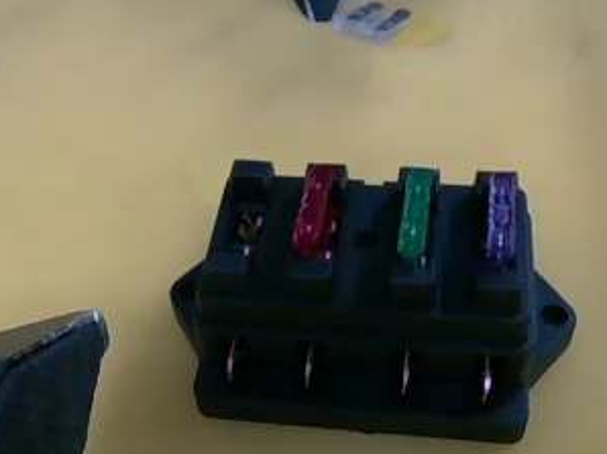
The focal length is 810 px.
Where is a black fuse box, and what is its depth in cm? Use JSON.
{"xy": [367, 312], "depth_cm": 13.6}
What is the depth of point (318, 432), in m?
0.15
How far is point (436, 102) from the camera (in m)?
0.21
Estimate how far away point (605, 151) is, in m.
0.19
